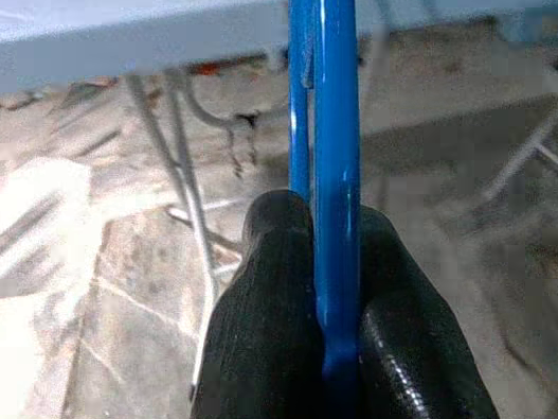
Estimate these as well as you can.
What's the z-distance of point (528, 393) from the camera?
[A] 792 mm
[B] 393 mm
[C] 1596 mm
A
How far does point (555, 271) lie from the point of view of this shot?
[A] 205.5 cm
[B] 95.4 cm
B
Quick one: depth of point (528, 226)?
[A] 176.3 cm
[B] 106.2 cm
B
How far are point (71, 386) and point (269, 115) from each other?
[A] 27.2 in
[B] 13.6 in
A
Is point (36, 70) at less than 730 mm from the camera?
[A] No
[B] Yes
B
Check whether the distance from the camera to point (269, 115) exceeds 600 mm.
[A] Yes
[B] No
A
